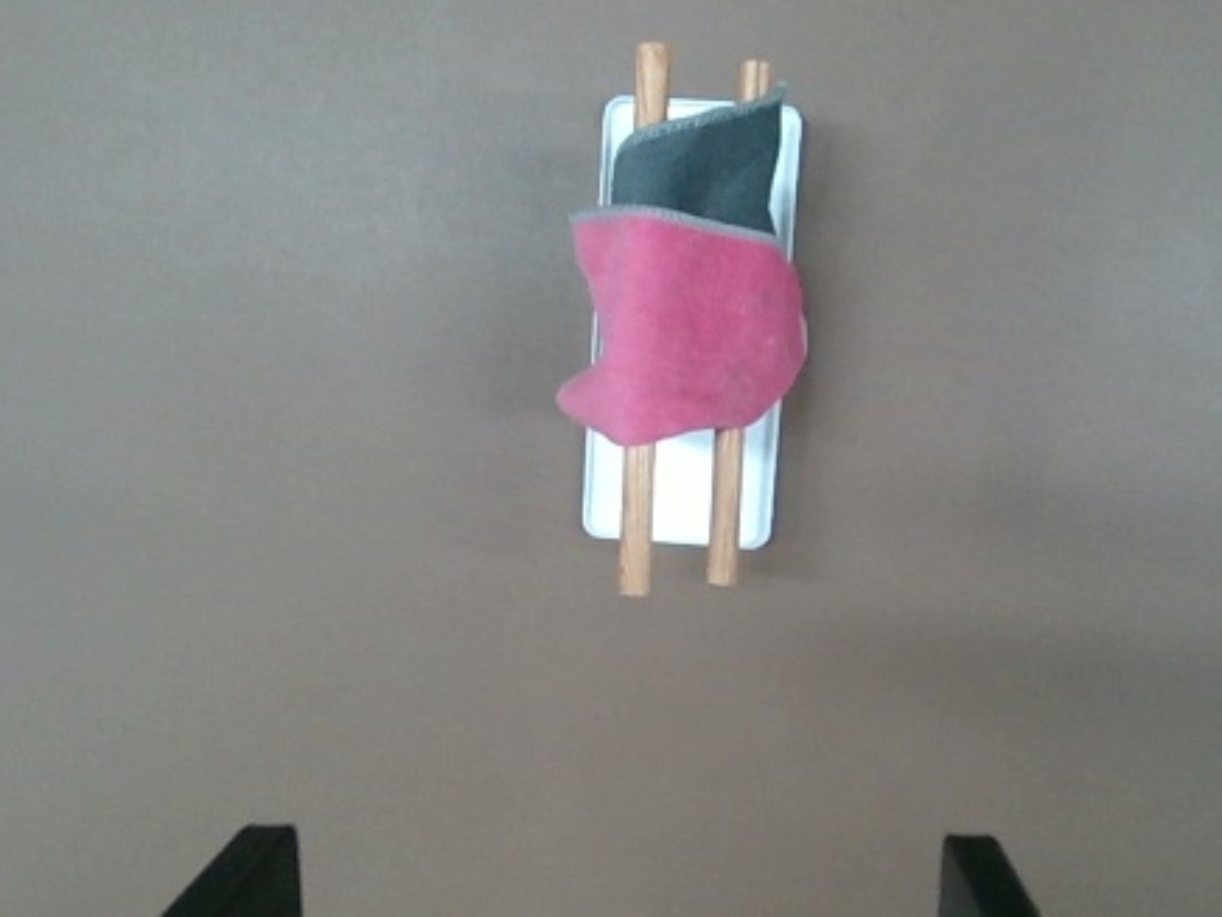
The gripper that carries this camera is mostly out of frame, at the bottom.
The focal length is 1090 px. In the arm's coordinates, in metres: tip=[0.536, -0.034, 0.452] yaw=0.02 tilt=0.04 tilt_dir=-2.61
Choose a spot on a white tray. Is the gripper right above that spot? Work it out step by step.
White tray: at (674, 520)
Where the gripper would land: (704, 511)
Offset right in the image: about -0.017 m
Offset up in the image: about -0.006 m
Image right, in the arm's axes = (cos(yaw), sin(yaw)) = (cos(0.02), sin(0.02)) = (1.000, 0.020)
Image up, in the arm's axes = (-sin(yaw), cos(yaw)) = (-0.020, 1.000)
Move = offset right * image right + offset up * image up = -0.017 * (1.000, 0.020) + (-0.006) * (-0.020, 1.000) = (-0.017, -0.006) m
Target = tip + move = (0.536, -0.034) + (-0.017, -0.006) = (0.519, -0.040) m
Length of the move = sqrt((-0.017)^2 + (-0.006)^2) = 0.018 m
Lined up (within 0.02 m)? 0.018 < 0.02, so yes
